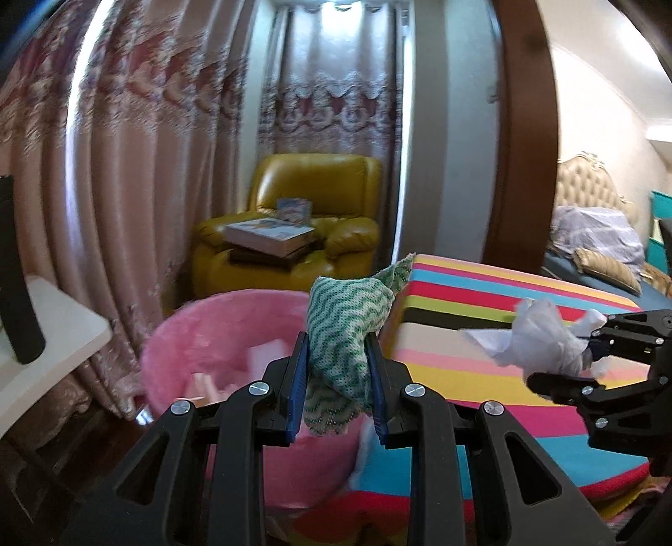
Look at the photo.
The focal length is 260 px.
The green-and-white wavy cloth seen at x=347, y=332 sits 10.3 cm from the camera.
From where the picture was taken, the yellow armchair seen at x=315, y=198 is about 151.9 cm away.
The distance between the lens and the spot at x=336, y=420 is 9.7 cm.
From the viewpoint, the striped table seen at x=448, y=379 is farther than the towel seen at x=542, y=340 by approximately 12.3 cm.
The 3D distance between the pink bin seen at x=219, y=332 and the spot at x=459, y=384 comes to 29.8 cm.
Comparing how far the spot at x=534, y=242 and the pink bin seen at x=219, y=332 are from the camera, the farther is the spot at x=534, y=242.
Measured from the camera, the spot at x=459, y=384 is 23.2 cm away.
